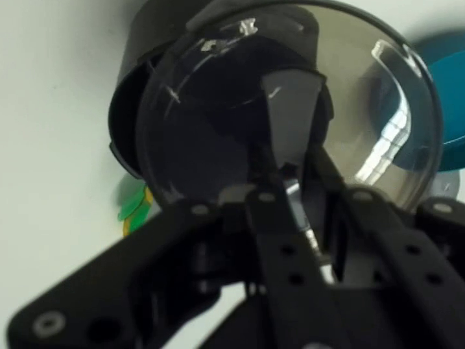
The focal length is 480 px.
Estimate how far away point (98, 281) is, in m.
0.095
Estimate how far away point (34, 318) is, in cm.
8.6
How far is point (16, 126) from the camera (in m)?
0.351
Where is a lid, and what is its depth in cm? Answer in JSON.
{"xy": [268, 82], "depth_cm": 16.2}
